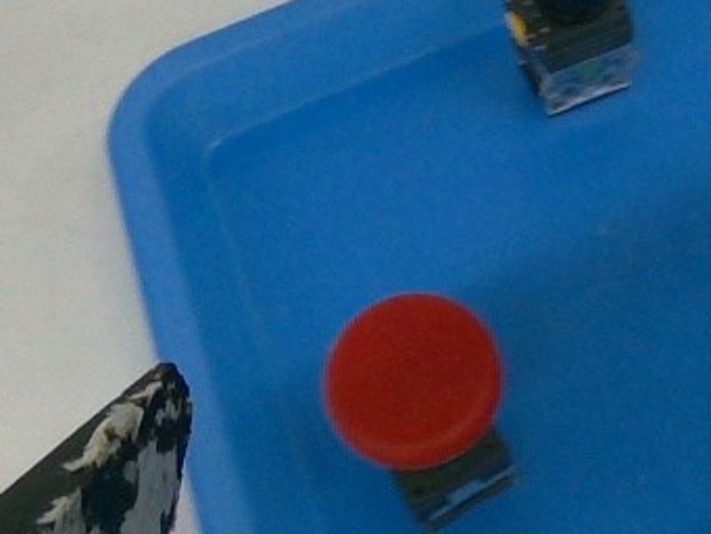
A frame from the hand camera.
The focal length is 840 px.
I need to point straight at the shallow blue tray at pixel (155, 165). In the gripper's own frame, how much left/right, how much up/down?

The in-plane displacement from the gripper axis to the shallow blue tray at pixel (155, 165) amounts to 11.3 cm to the left and 6.3 cm down.

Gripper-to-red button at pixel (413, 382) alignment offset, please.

Move 2.1 cm to the left and 5.6 cm down.

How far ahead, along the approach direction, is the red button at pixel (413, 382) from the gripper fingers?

5.8 cm ahead.

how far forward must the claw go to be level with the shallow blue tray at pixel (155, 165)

Around 16.9 cm to go.

